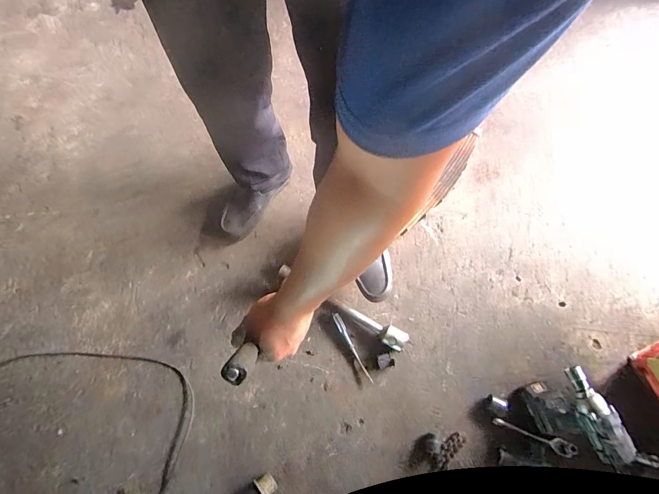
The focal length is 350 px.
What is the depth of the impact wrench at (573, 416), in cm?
80.3
